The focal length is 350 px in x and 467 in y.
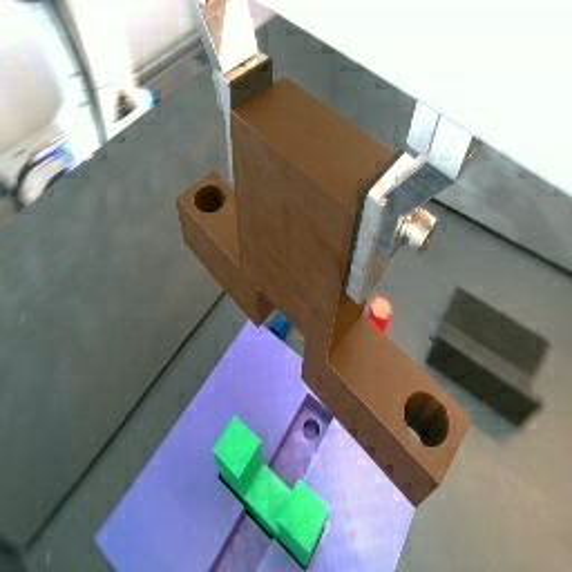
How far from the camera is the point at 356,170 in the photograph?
12.7 centimetres

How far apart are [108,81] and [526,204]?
65.1cm

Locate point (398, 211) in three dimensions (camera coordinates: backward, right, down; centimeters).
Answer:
(-10.8, 3.7, -1.8)

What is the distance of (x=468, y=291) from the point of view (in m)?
0.464

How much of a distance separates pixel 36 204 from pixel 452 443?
41.7cm

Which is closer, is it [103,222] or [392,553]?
[392,553]

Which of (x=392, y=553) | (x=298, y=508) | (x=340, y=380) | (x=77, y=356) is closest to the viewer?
(x=340, y=380)

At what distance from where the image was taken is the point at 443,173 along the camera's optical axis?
9.5 cm

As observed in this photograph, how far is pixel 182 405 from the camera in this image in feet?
1.421

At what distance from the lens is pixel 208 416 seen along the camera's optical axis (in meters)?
0.370

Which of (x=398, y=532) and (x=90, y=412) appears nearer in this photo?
(x=398, y=532)

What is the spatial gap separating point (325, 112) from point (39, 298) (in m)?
0.359

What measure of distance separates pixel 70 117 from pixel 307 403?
481 mm

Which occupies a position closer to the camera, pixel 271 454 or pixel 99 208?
pixel 271 454

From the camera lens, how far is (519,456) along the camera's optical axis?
1.300 feet

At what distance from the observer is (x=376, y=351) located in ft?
0.590

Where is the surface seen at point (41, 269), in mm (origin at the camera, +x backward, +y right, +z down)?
(-370, -254, -16)

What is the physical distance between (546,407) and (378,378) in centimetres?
38.3

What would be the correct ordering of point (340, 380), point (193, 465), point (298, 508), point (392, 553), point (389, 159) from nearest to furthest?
point (389, 159) < point (340, 380) < point (298, 508) < point (392, 553) < point (193, 465)

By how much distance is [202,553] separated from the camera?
310mm

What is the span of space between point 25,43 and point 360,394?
0.703 metres

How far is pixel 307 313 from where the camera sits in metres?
0.168

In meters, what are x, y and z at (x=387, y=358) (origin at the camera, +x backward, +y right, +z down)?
(-0.178, 0.055, 0.027)
